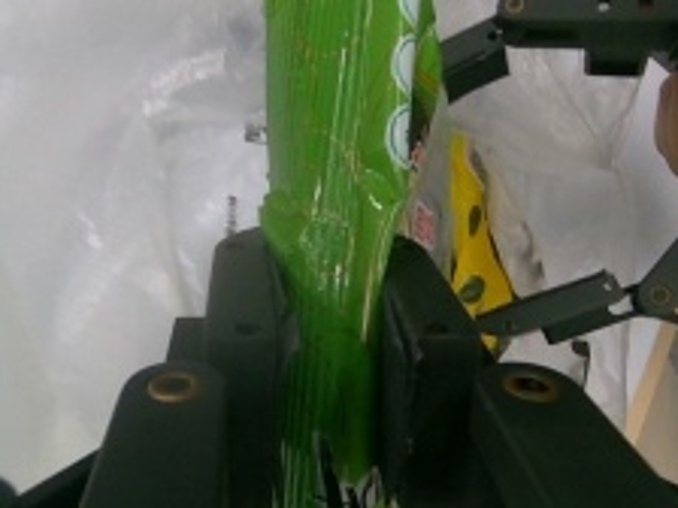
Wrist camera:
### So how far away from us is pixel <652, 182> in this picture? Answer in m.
That's 0.359 m.

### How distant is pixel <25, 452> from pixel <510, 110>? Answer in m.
Estimated: 0.257 m.

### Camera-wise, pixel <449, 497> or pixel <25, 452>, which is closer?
Pretty sure it's pixel <449, 497>.

